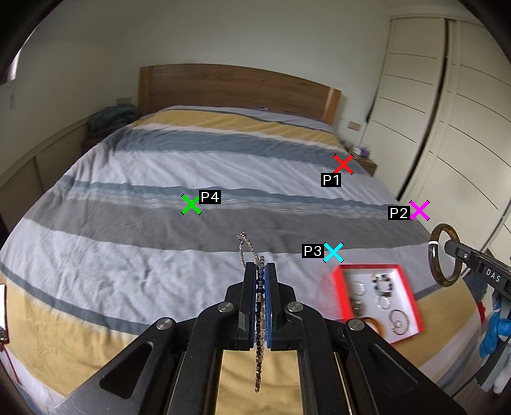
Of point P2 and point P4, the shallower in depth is point P4.
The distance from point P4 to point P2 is 1.686 m.
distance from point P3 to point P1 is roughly 0.836 m
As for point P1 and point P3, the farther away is point P1.
